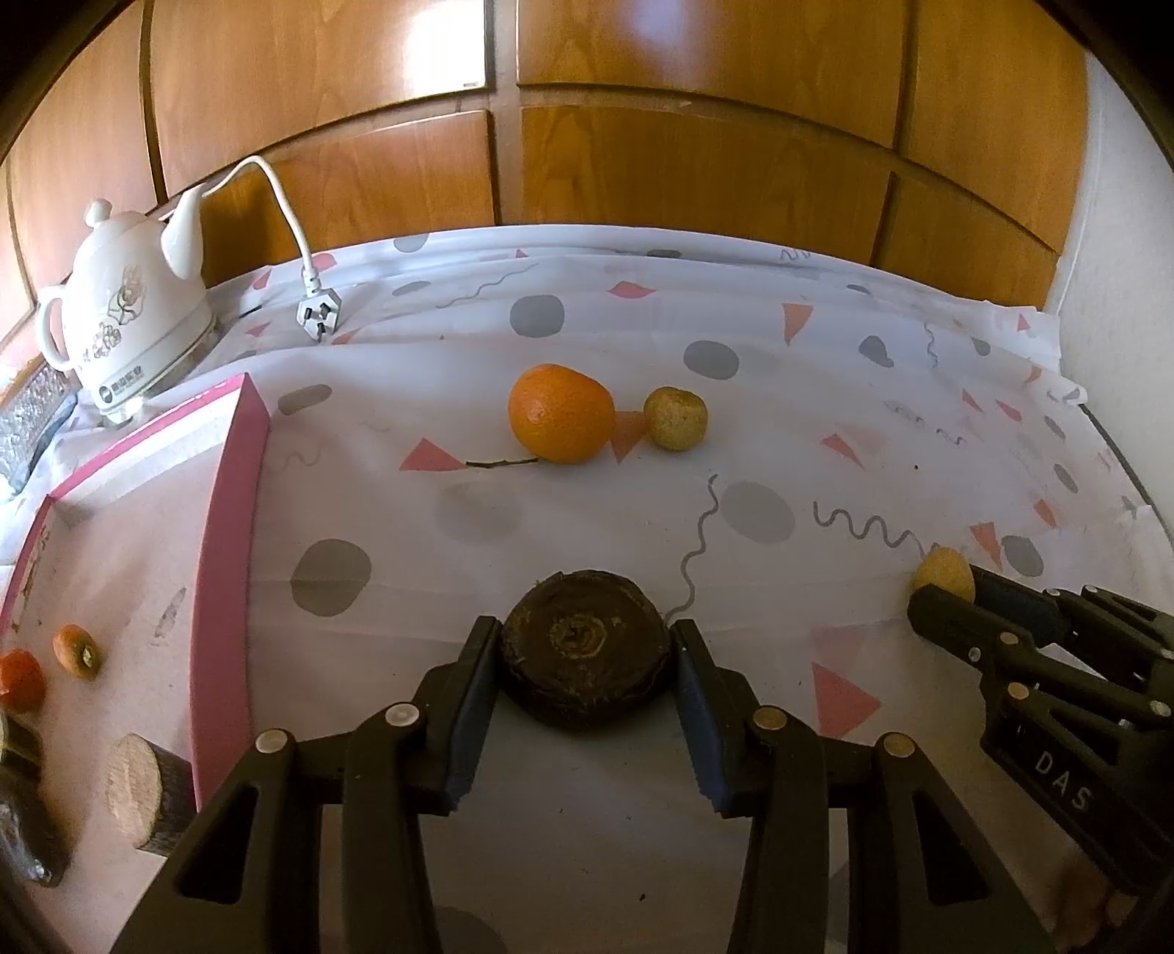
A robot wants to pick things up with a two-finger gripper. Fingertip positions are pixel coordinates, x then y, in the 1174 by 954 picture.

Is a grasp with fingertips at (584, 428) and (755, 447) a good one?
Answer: No

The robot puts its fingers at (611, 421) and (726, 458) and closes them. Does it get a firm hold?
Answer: No

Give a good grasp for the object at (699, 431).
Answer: [[616, 412], [729, 443]]

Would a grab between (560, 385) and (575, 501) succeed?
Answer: Yes

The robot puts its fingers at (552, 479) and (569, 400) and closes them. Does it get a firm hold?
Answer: Yes

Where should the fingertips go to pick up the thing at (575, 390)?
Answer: [[493, 400], [610, 489]]

